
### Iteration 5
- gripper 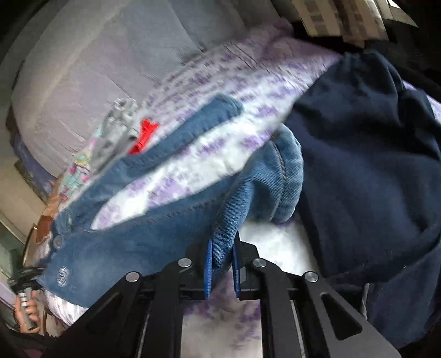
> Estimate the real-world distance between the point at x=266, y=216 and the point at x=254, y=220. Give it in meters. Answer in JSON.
{"result_m": 0.014}
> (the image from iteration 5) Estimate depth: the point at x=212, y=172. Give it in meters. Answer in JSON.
{"result_m": 0.188}

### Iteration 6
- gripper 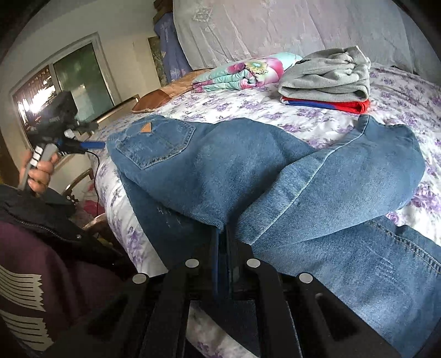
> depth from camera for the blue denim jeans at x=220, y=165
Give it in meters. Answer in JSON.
{"result_m": 0.154}
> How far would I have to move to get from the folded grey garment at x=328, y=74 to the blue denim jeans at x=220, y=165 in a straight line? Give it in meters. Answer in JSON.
{"result_m": 0.336}
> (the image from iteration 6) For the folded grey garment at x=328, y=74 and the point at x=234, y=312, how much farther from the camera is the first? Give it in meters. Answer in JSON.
{"result_m": 0.165}
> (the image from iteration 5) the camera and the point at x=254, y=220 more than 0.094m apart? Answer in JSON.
{"result": true}
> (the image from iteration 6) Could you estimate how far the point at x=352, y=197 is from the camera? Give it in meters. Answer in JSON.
{"result_m": 0.101}
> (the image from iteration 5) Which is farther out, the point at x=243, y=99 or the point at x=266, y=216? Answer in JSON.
{"result": "point at x=243, y=99"}
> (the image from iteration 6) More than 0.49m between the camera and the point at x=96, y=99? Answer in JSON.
{"result": true}
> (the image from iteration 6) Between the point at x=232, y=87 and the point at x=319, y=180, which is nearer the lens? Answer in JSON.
{"result": "point at x=319, y=180"}
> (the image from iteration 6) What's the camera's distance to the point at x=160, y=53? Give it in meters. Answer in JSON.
{"result_m": 1.268}
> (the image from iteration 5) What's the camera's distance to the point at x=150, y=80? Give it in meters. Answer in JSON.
{"result_m": 0.681}
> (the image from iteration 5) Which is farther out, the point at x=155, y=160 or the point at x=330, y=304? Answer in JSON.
{"result": "point at x=155, y=160"}
